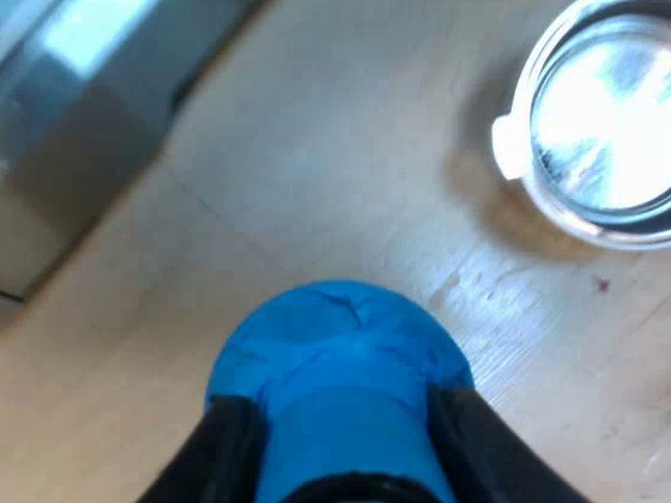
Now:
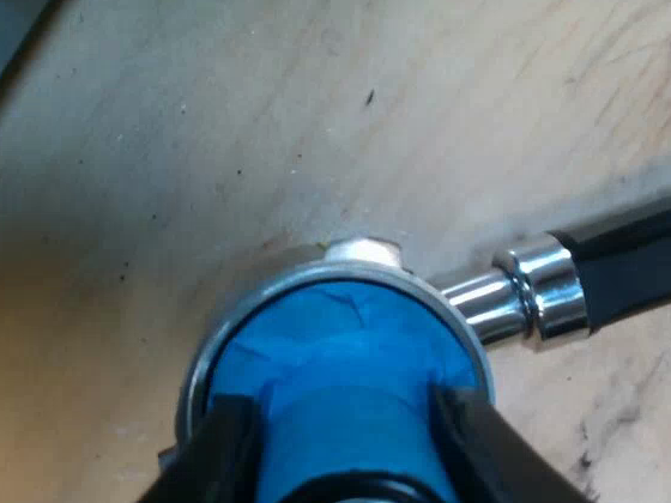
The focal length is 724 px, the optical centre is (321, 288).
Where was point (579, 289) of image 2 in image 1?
out of view
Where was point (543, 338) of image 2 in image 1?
out of view
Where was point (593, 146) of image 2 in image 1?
out of view
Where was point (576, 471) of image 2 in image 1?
out of view
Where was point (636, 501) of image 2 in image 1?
out of view
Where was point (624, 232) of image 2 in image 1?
out of view
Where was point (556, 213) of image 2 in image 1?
out of view
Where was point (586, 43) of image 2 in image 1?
out of view
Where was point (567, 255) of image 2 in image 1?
out of view
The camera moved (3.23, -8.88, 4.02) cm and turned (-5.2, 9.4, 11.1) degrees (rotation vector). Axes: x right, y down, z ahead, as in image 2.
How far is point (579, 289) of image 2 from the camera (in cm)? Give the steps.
Match in image 1: out of view, so can't triangulate
Depth by eye: about 15.7 cm
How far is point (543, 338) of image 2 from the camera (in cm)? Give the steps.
Match in image 1: out of view, so can't triangulate
Depth by eye: about 16.1 cm
